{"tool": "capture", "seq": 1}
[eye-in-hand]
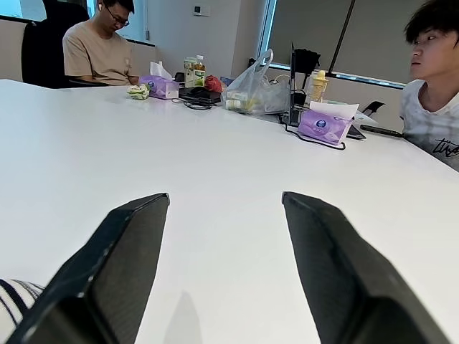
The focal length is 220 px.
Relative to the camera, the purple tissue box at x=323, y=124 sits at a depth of 60.2 centimetres.
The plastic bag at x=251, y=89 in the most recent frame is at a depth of 77.8 centimetres.
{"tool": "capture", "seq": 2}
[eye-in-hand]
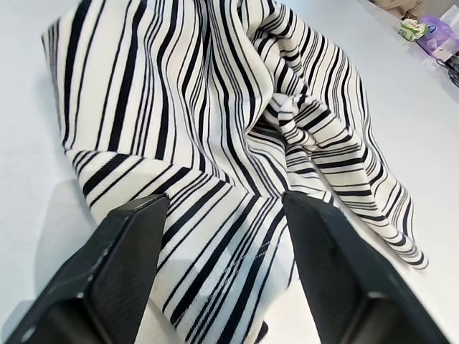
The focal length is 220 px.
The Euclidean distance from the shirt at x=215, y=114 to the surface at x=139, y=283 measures 11.9 centimetres.
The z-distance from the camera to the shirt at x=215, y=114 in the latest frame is 15.6 centimetres.
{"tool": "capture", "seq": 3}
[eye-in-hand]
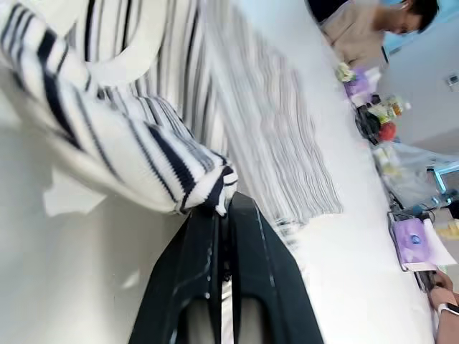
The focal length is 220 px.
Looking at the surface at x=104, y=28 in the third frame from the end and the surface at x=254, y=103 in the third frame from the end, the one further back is the surface at x=104, y=28 in the third frame from the end.
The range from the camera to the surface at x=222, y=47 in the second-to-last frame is 15.1 centimetres.
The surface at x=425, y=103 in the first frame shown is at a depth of 76.2 centimetres.
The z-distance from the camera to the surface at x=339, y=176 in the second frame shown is 17.5 centimetres.
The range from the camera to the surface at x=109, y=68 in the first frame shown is 132.8 centimetres.
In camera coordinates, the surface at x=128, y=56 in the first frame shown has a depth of 142.9 centimetres.
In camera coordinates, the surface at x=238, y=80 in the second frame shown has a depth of 15.3 centimetres.
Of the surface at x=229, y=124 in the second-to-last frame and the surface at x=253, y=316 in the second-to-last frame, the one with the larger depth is the surface at x=229, y=124 in the second-to-last frame.
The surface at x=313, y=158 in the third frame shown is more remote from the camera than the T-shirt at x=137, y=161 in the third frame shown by 24.7 centimetres.
